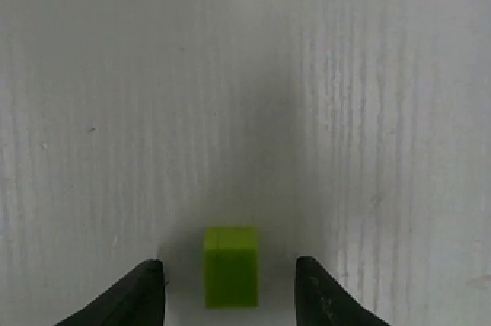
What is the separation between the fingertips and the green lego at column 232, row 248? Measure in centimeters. 0.8 centimeters
